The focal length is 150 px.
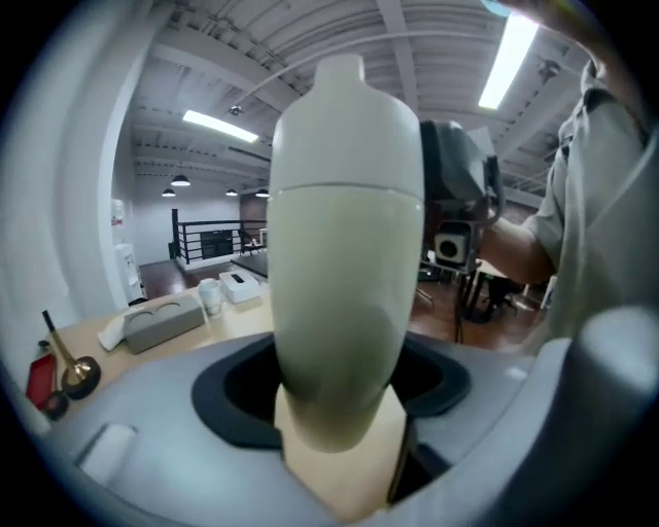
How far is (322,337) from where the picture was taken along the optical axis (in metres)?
0.06

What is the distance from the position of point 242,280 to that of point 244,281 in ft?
0.06

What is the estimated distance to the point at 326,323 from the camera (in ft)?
0.19

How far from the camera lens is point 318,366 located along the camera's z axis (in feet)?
0.21

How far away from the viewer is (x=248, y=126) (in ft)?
7.54

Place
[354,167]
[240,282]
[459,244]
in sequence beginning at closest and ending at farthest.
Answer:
[354,167], [459,244], [240,282]

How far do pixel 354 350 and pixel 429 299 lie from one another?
2.88 meters

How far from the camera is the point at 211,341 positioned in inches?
13.20

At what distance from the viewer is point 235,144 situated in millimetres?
2644

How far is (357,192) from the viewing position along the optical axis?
50 mm

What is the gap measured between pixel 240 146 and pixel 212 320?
3.94 meters

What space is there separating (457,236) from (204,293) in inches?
23.29

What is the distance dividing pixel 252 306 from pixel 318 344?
57.7 cm

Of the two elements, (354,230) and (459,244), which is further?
(459,244)

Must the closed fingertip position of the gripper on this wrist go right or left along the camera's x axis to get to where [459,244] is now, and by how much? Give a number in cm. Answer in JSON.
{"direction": "right", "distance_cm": 10.5}

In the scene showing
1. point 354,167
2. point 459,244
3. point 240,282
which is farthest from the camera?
point 240,282

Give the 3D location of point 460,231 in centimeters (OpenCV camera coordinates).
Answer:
(11.5, -2.4, 11.1)

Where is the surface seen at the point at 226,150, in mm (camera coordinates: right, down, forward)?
(-2484, -2558, 2829)

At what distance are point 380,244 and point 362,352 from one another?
4.8 cm

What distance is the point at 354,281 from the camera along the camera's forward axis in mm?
55

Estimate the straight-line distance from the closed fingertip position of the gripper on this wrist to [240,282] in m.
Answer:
0.61

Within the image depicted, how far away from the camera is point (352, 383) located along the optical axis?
0.217 feet

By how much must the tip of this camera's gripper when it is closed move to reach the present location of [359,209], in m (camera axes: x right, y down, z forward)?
(0.002, -0.070, -0.060)

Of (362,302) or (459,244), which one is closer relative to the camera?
(362,302)

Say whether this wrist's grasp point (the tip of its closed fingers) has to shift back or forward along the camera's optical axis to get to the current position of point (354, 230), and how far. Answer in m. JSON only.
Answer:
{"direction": "back", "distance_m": 0.059}

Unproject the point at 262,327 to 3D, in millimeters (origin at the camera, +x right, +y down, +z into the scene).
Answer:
(-211, 218, 433)

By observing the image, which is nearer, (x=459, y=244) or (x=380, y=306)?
(x=380, y=306)
